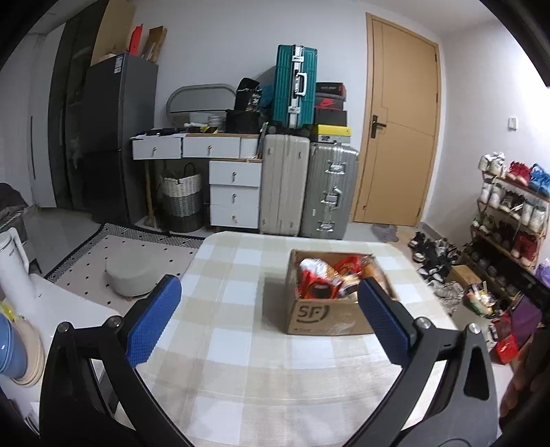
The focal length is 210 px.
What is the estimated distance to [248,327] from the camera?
0.442m

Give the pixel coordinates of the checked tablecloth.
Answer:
(241,361)

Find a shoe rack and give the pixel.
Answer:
[509, 213]

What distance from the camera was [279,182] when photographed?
1626 mm

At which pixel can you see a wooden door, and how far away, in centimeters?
(402, 120), 191.8 centimeters

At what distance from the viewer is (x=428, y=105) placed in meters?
1.794

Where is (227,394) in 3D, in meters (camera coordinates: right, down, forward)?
(-0.076, 0.319, 0.276)

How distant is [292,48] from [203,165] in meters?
1.341

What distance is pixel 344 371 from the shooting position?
0.329m

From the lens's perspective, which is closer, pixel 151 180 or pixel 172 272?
pixel 172 272

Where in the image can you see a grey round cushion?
(129, 279)

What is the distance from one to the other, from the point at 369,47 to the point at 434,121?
122.0 cm

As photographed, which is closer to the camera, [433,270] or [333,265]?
[333,265]

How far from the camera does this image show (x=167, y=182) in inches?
66.09

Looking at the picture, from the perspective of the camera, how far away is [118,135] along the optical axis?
148.3 cm

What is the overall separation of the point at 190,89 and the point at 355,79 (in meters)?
1.760

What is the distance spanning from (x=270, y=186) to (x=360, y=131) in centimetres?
123.2

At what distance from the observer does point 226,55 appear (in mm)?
1736

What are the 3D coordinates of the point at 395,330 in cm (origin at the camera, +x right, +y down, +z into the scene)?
(5.3, 4.8, 6.9)

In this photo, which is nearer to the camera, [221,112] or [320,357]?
[320,357]

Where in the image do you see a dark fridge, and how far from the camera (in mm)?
(117,138), 1533 mm

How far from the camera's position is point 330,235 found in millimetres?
1749

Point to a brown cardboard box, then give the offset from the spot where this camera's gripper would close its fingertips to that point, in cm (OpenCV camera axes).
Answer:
(320, 315), offset (10.8, 17.2, 27.3)
